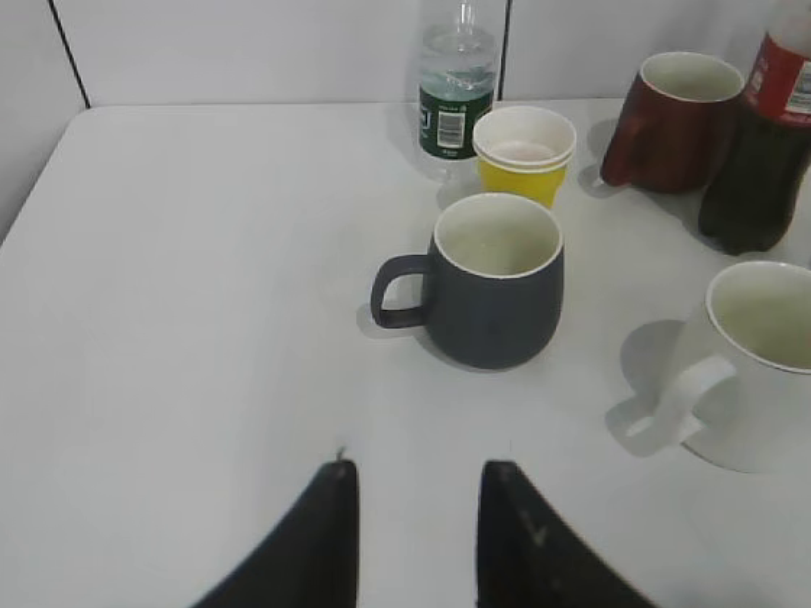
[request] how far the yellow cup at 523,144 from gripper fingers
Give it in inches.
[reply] The yellow cup at 523,144 is 17.6 in away.
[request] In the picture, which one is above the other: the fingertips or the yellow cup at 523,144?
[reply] In the picture, the yellow cup at 523,144 is above the fingertips.
